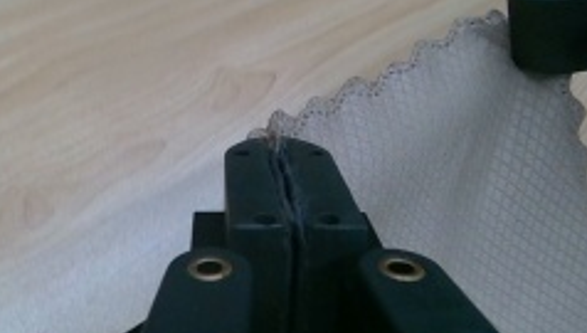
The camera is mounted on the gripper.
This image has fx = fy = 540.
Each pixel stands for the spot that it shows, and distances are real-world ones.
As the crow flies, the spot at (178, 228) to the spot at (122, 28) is four inches.
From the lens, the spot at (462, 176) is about six inches away.
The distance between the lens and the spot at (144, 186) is eight inches.
